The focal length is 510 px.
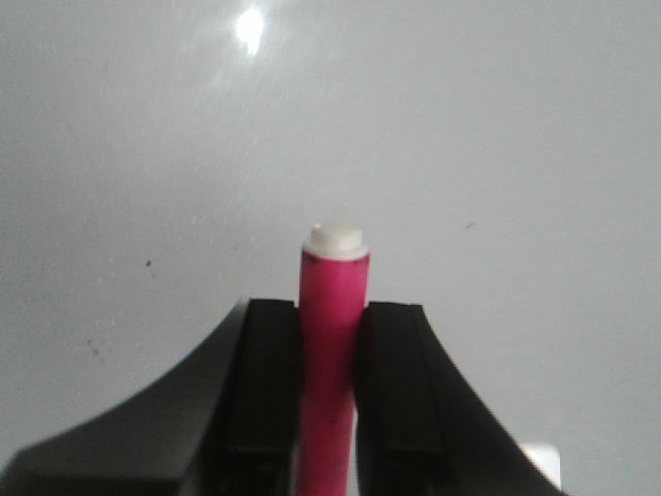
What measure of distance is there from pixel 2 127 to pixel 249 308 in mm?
170

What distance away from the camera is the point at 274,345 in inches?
3.90

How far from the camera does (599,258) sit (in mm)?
230

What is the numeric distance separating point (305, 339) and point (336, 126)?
0.444ft

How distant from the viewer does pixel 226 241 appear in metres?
0.217

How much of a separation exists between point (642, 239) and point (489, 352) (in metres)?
0.089

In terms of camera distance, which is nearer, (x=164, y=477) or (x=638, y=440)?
(x=164, y=477)

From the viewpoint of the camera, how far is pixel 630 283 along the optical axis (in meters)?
0.230

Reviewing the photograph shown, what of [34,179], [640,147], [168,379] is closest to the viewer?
[168,379]

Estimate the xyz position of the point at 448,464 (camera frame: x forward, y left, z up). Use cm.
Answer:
(7.1, -1.6, -3.3)

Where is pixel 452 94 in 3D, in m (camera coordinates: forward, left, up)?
(0.232, -0.056, 0.060)

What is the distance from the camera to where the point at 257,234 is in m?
0.219

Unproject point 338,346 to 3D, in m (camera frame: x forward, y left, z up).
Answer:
(0.109, -0.001, -0.026)

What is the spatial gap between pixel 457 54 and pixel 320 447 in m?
0.184

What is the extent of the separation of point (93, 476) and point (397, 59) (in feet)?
0.686

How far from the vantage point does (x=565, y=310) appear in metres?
0.226

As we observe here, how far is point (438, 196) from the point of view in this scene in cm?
22.7

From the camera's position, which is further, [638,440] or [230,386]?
[638,440]

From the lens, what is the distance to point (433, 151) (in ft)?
0.752

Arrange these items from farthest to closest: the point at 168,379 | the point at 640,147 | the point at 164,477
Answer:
1. the point at 640,147
2. the point at 168,379
3. the point at 164,477

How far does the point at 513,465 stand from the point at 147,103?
0.202 meters

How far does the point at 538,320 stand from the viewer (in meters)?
0.224

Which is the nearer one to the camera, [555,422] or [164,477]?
[164,477]
